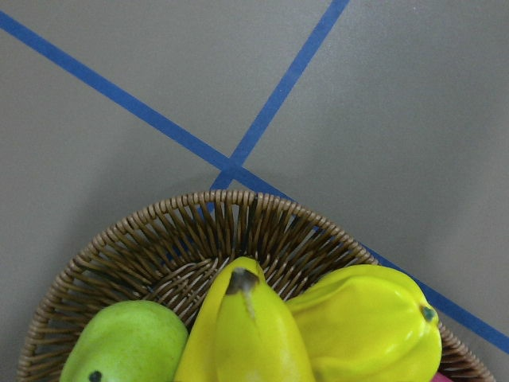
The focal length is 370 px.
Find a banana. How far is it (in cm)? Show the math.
Location: (258, 344)
Edge pixels: (216, 324), (296, 324)
Span in the image = 296 − 216 = 80 px
Actual span ≈ 3.2 cm
Depth = focal length × actual span / span in the image = 370 × 3.2 / 80 = 14.8 cm
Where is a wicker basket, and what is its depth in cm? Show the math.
Location: (163, 254)
Edge pixels: (33, 317), (319, 215)
Span in the image = √((319 − 33)² + (317 − 215)²) = 304 px
Actual span ≈ 16.5 cm
Depth = focal length × actual span / span in the image = 370 × 16.5 / 304 = 20.1 cm
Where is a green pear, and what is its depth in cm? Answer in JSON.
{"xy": [133, 341], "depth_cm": 17.7}
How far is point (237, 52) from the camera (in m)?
0.252
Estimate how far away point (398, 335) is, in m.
0.156
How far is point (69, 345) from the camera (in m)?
0.209
